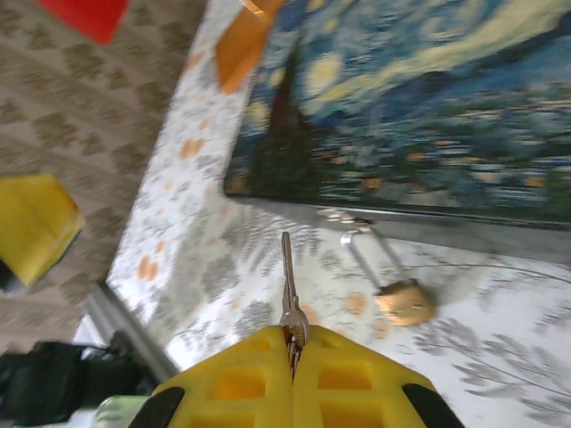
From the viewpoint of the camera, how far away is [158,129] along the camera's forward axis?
75.5cm

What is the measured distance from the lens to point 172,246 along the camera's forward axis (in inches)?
19.90

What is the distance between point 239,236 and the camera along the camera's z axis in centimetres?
39.1

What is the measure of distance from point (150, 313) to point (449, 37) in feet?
1.596

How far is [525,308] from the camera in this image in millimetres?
184

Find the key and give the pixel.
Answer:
(286,285)

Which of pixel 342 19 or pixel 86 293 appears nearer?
pixel 342 19

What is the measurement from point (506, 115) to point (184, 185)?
468 mm

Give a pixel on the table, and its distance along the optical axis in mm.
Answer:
(205,268), 424 mm

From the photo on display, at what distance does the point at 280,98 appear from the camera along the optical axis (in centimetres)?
25.6

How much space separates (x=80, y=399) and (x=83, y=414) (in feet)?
0.108

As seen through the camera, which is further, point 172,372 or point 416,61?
point 172,372

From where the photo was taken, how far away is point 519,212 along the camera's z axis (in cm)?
12.3

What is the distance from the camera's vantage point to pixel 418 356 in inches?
8.53

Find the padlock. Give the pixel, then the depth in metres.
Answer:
(403, 301), 0.212 metres

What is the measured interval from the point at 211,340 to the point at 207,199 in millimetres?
185

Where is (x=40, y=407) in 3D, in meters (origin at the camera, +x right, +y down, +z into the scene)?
(-0.260, 0.204, 0.362)

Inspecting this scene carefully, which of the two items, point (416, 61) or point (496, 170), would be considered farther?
point (416, 61)

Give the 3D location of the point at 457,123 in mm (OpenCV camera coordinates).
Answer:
(73, -39, 150)

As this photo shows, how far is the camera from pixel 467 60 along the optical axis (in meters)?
0.155

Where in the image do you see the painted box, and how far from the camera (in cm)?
(428, 116), 16.2 cm
